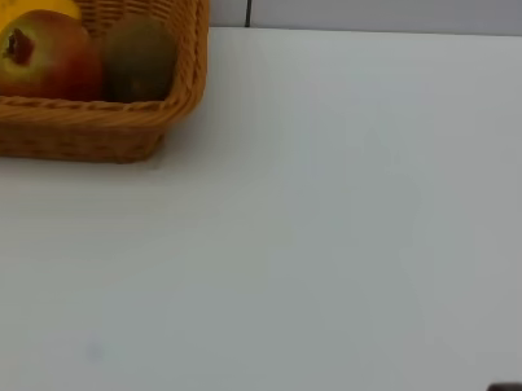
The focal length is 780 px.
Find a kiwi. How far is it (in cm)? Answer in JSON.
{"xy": [140, 57], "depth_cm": 55.0}
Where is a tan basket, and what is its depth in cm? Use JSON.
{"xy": [5, 130], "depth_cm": 52.2}
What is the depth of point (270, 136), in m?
0.583
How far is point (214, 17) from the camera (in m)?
0.679
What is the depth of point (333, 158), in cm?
56.8
